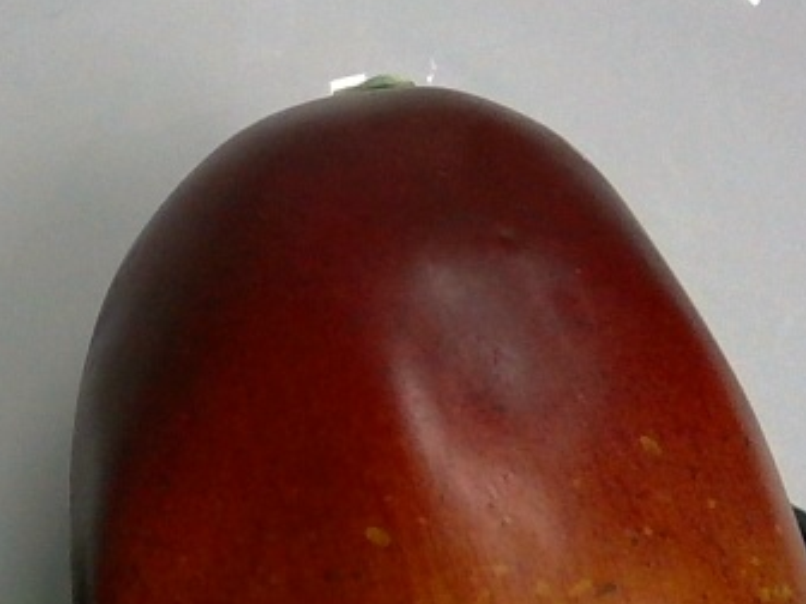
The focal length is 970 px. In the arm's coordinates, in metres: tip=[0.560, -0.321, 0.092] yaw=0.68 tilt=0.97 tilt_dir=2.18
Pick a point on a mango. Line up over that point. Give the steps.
Mango: at (440, 516)
Spot straight below the gripper: (355, 530)
Error right in the picture: about -0.001 m
Error up in the picture: about -0.007 m
Picture right, in the arm's axes = (cos(yaw), sin(yaw)) = (cos(0.68), sin(0.68)) = (0.778, 0.629)
Picture up, in the arm's axes = (-sin(yaw), cos(yaw)) = (-0.629, 0.778)
Move = error right * picture right + error up * picture up = -0.001 * (0.778, 0.629) + (-0.007) * (-0.629, 0.778) = (0.004, -0.006) m
Target = tip + move = (0.560, -0.321) + (0.004, -0.006) = (0.564, -0.327) m
Distance to move = sqrt(0.004^2 + (-0.006)^2) = 0.007 m
Lined up before moving (within 0.02 m)? 0.007 < 0.02, so yes
